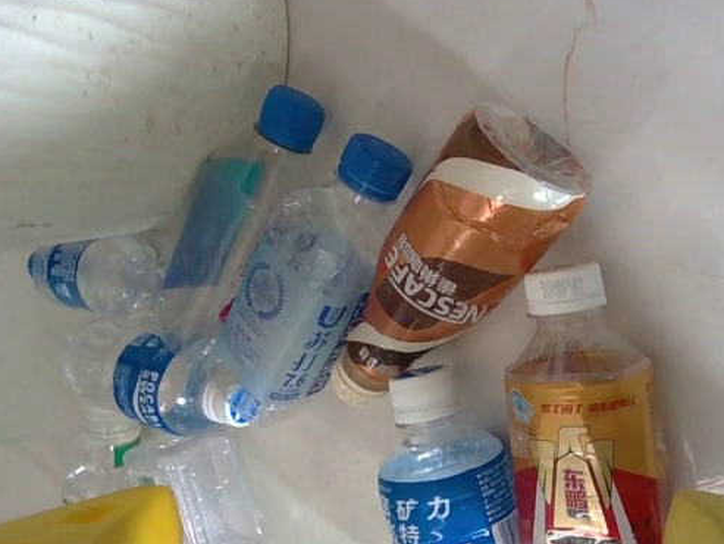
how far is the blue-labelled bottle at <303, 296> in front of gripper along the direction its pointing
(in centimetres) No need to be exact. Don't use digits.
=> Seventeen centimetres
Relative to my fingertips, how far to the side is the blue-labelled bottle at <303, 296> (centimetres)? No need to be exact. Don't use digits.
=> Left by six centimetres
